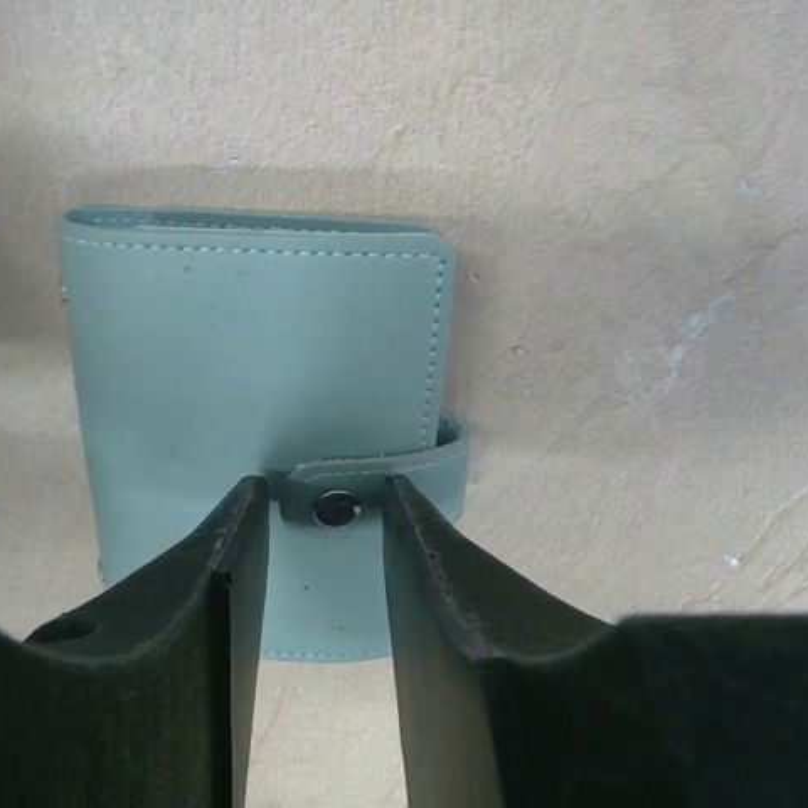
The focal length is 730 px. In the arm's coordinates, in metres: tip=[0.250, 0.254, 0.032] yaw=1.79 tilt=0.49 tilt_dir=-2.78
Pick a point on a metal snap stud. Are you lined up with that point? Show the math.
Metal snap stud: pixel (335, 509)
Where the gripper would land: (324, 486)
Error right in the image ≈ 0.002 m
Error up in the image ≈ -0.006 m
Image right, in the arm's axes = (cos(yaw), sin(yaw)) = (cos(1.79), sin(1.79)) = (-0.217, 0.976)
Image up, in the arm's axes = (-sin(yaw), cos(yaw)) = (-0.976, -0.217)
Move = error right × image right + error up × image up = 0.002 × (-0.217, 0.976) + (-0.006) × (-0.976, -0.217) = (0.005, 0.003) m
Goal = tip + move = (0.250, 0.254) + (0.005, 0.003) = (0.255, 0.257) m
Distance to move = √(0.005² + 0.003²) = 0.006 m
Lined up (within 0.02 m)? 0.006 < 0.02, so yes
